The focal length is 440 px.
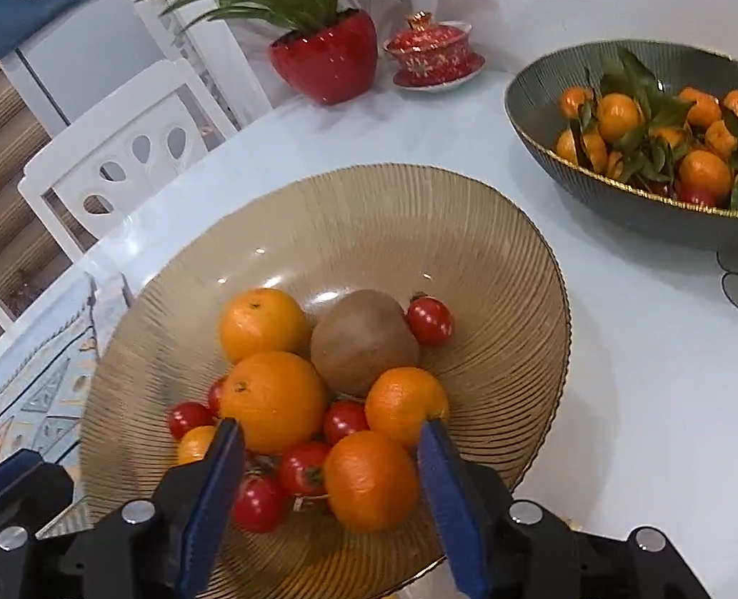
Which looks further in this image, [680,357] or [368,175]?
[368,175]

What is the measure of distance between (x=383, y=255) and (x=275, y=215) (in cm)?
8.4

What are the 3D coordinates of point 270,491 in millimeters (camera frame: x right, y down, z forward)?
(-46, 93, 195)

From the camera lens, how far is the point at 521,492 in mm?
189

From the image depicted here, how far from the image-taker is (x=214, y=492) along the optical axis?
0.281 ft

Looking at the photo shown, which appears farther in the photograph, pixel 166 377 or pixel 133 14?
pixel 133 14

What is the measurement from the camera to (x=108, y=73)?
0.890 meters

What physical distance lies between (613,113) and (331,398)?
0.872 ft

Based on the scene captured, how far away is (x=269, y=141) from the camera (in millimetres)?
578

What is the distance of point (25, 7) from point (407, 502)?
125.8 cm

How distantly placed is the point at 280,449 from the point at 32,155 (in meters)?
1.816

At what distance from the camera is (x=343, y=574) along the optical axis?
6.28 inches

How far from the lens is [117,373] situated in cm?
24.9

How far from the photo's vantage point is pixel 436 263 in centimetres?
26.5

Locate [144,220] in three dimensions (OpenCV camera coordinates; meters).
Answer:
(-0.314, -0.116, 0.560)

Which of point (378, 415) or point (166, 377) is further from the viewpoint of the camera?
point (166, 377)

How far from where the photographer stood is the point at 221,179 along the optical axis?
0.545 m

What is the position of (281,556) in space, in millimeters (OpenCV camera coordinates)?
(-41, 127, 189)

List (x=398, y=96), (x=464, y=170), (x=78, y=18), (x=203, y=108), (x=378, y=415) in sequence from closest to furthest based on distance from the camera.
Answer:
(x=378, y=415) < (x=464, y=170) < (x=398, y=96) < (x=203, y=108) < (x=78, y=18)

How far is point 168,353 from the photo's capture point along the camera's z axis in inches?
10.97

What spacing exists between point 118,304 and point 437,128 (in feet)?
1.246

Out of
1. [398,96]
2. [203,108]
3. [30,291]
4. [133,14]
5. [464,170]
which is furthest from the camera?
[30,291]

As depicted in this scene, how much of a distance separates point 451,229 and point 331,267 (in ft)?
0.299
